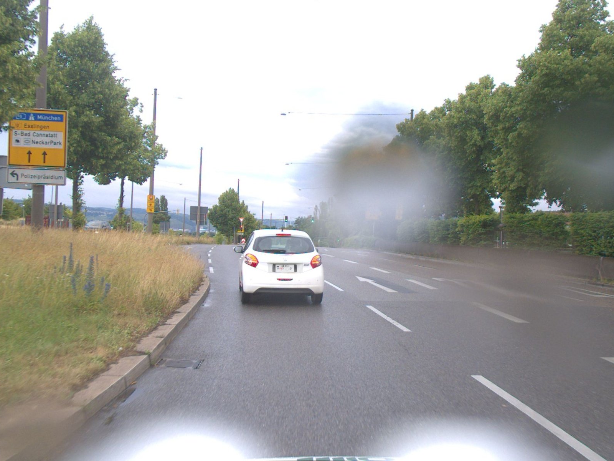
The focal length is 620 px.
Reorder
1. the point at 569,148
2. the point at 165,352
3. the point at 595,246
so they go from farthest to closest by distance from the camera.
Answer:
1. the point at 569,148
2. the point at 595,246
3. the point at 165,352

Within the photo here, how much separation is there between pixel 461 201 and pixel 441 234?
5168mm

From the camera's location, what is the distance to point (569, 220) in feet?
88.3

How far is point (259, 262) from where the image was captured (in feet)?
37.5

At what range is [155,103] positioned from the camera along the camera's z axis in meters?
50.7

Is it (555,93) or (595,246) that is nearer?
(595,246)

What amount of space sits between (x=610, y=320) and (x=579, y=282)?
11650 mm

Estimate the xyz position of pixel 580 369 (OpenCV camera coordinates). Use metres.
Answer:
(3.15, 1.52, 7.10)

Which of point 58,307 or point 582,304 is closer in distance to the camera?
point 58,307

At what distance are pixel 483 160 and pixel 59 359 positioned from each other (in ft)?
114

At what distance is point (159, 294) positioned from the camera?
1074 centimetres

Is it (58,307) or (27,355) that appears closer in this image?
(27,355)

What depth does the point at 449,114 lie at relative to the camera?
1543 inches

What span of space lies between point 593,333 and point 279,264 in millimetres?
5518

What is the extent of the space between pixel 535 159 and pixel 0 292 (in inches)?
1010

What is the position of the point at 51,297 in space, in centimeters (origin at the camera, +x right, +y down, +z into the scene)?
(-386, 97, 944)

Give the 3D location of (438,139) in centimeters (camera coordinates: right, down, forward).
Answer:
(1030, -679, 4832)

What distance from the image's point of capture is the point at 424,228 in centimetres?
4248

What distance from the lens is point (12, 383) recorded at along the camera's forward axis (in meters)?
5.34

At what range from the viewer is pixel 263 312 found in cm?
1155

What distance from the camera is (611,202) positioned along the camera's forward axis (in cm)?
3151

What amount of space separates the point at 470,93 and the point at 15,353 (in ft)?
122

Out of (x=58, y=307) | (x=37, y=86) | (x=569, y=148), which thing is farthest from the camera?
(x=569, y=148)
